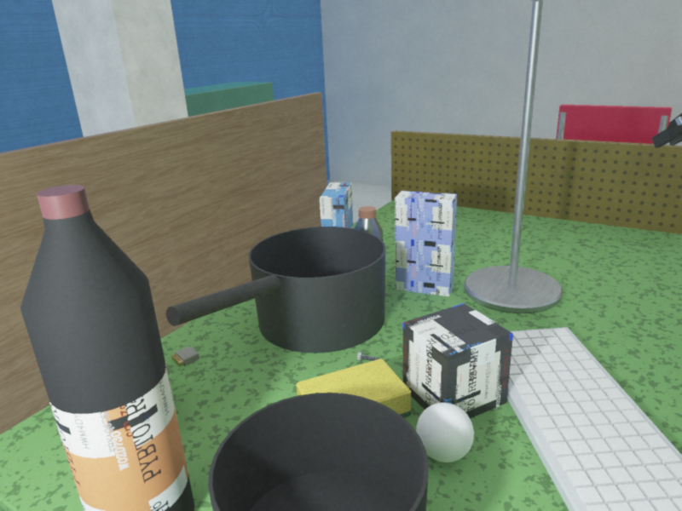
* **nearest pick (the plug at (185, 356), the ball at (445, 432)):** The ball.
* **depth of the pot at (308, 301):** 68.9 centimeters.
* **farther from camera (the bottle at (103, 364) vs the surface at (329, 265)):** The surface at (329, 265).
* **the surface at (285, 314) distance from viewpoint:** 70.9 centimeters.
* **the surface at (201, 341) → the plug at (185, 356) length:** 5.6 centimeters.
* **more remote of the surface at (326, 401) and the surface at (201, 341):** The surface at (201, 341).
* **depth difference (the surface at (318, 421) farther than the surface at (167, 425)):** 6.9 centimeters.
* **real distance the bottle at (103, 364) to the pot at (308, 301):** 34.2 centimeters.
